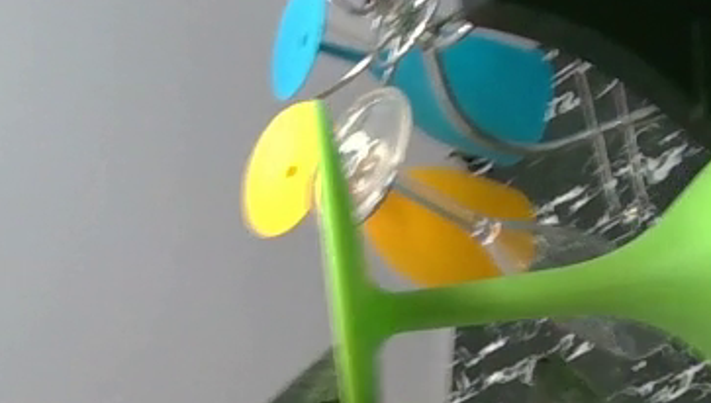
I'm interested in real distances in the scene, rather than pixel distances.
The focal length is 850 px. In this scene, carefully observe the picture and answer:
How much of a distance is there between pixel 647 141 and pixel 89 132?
1.590 feet

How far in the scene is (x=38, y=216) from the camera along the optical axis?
71.5 cm

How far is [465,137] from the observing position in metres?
0.523

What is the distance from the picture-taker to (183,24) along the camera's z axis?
2.817 ft

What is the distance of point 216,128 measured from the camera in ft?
2.738

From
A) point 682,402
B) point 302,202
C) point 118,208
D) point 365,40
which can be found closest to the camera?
point 302,202

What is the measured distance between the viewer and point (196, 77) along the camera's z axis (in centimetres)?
84.6

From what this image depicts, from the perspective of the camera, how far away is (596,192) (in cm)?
76.1

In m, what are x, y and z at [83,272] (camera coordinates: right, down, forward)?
(-0.218, 0.059, 0.716)

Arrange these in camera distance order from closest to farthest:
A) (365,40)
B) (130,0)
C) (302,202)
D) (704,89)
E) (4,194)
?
(704,89)
(302,202)
(365,40)
(4,194)
(130,0)

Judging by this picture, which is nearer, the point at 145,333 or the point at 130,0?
the point at 145,333

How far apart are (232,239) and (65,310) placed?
16.4 centimetres

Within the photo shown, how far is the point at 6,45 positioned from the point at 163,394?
32.0 centimetres

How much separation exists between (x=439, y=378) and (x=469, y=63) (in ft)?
1.359

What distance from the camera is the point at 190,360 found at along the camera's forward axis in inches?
28.96

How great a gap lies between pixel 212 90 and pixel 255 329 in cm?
23.8

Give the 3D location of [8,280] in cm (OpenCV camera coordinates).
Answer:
(-26.4, 6.3, 68.5)

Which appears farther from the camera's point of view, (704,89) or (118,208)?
(118,208)

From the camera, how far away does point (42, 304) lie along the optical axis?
691mm

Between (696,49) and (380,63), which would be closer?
(696,49)

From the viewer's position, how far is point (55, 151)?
2.440ft

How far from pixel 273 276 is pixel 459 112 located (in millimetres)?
358

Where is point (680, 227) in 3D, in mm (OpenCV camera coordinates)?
(59, 5, 147)
